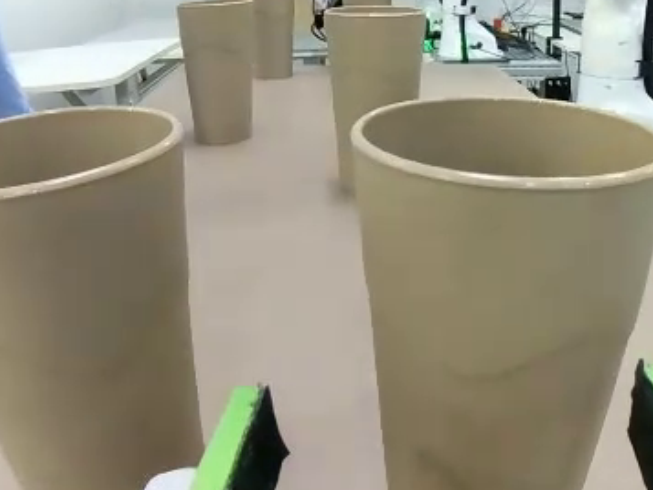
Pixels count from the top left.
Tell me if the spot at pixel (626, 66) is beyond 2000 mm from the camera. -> No.
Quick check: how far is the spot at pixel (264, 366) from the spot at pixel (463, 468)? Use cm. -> 18.8
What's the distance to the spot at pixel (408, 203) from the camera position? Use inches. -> 5.8
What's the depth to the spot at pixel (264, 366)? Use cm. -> 35.3
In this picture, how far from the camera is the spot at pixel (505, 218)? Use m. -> 0.136
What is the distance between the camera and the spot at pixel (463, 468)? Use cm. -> 17.8
